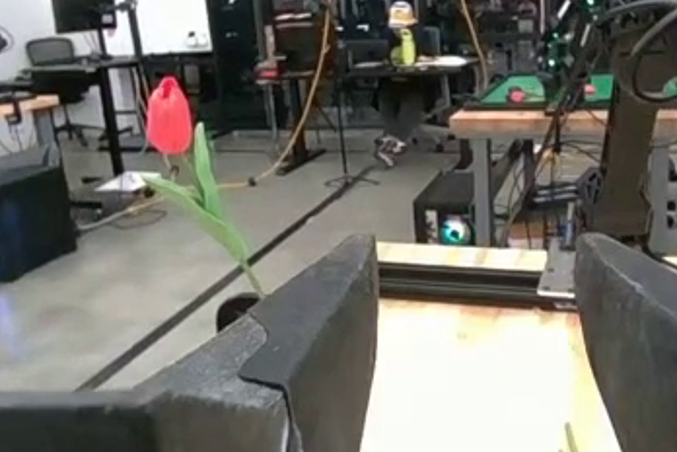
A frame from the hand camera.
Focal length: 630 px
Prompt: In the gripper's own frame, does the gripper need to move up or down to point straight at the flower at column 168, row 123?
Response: Down.

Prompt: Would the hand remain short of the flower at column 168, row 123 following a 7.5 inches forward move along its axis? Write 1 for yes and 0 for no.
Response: 1

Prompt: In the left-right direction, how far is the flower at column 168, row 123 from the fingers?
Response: Left 182 millimeters.

